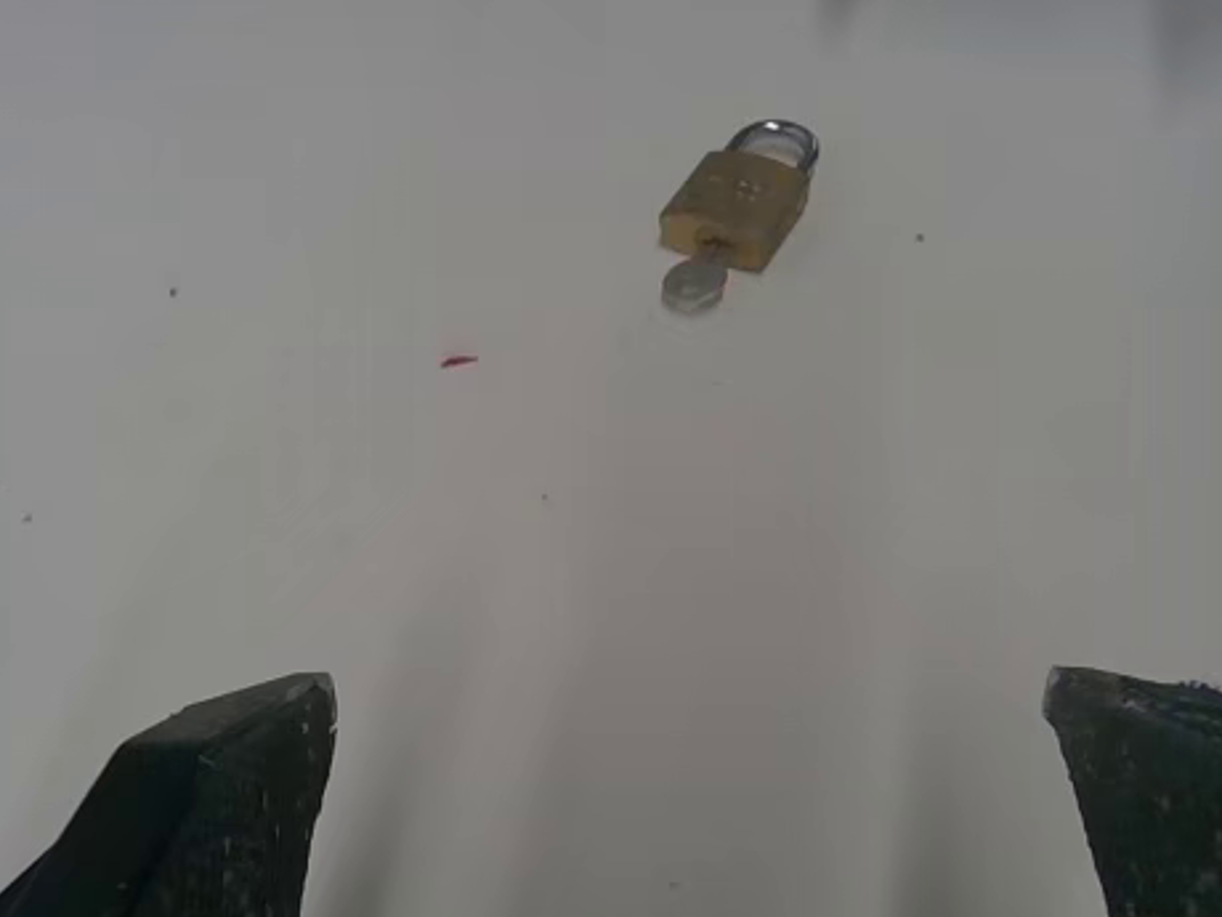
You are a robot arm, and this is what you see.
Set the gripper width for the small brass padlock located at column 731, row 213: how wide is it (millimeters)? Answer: 24 mm
